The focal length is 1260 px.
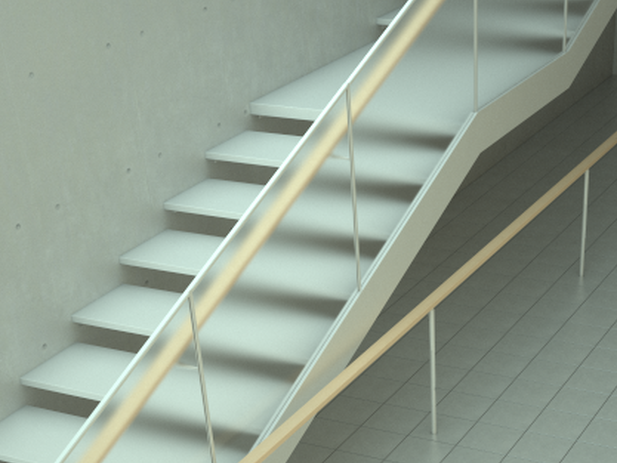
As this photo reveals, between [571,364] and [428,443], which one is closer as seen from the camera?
[428,443]

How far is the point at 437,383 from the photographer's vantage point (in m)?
8.26

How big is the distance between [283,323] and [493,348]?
9.64 ft

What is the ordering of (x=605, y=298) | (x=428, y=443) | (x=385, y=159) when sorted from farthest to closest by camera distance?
1. (x=605, y=298)
2. (x=428, y=443)
3. (x=385, y=159)

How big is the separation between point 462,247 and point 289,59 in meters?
2.36

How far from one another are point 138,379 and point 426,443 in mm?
2816

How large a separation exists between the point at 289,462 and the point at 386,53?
2313 millimetres

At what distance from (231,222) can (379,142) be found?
198 centimetres

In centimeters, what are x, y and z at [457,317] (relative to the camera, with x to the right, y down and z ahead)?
(107, 60, 924)

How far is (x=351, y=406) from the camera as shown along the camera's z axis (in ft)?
26.4

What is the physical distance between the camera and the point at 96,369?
22.7 ft

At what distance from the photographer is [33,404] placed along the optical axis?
6.97 metres

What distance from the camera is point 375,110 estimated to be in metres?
6.75

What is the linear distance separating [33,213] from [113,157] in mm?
713

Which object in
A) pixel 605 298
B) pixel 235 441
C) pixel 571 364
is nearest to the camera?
pixel 235 441

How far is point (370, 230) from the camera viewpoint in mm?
6847

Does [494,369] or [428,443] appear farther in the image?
[494,369]

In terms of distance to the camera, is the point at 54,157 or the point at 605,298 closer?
the point at 54,157

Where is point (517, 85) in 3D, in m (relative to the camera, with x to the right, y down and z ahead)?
(1.31, -0.87, 8.40)

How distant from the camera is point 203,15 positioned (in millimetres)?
8120

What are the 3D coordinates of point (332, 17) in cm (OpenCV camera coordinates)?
(18, -139, 947)

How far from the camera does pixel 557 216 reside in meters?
11.1

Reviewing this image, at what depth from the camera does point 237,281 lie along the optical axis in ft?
18.9
